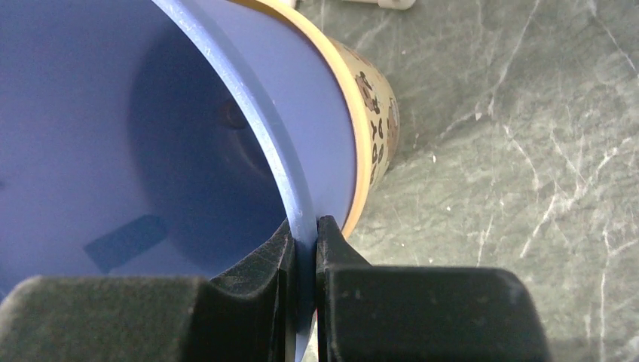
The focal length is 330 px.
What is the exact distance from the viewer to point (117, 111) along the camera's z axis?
206mm

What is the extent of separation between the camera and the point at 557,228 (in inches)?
14.62

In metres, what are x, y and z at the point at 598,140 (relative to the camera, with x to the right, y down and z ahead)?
(0.300, -0.043, 0.355)

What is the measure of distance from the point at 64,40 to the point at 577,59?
46.7 cm

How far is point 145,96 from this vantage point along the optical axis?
0.212 meters

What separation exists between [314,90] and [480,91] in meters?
0.336

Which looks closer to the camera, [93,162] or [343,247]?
[343,247]

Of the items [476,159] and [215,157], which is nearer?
[215,157]

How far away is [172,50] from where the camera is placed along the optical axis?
0.661 ft

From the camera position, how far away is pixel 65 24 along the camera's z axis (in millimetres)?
161

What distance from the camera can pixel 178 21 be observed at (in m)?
0.097

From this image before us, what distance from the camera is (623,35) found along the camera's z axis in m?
0.346

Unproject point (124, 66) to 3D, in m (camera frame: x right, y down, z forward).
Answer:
(-0.121, -0.068, 0.195)

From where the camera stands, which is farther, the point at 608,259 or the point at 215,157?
the point at 608,259

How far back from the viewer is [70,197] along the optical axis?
20.1 cm

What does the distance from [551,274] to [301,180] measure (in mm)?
392

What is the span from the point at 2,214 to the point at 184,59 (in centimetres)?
13.6
